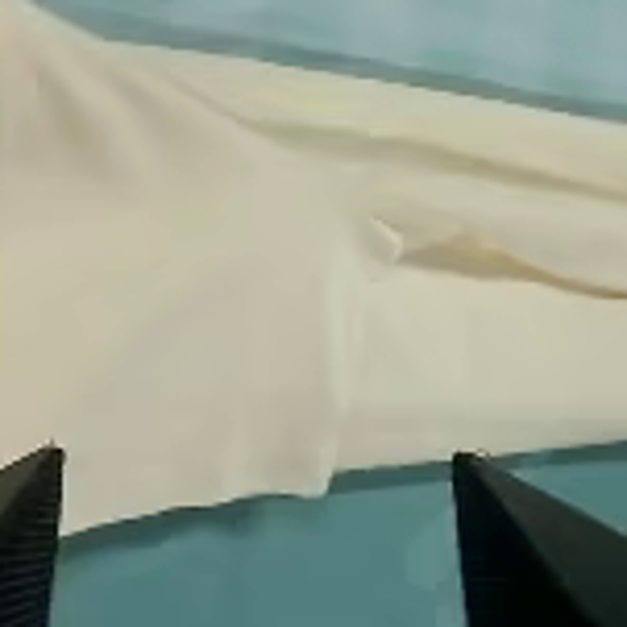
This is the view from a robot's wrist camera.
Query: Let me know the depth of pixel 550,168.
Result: About 46 cm.
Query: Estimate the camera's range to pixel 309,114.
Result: About 38 cm.
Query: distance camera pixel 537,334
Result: About 46 cm.
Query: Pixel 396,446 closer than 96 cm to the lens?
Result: Yes.
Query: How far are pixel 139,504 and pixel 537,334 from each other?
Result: About 21 cm.
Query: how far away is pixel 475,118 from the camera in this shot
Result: About 43 cm.
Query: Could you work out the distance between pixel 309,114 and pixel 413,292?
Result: About 9 cm.
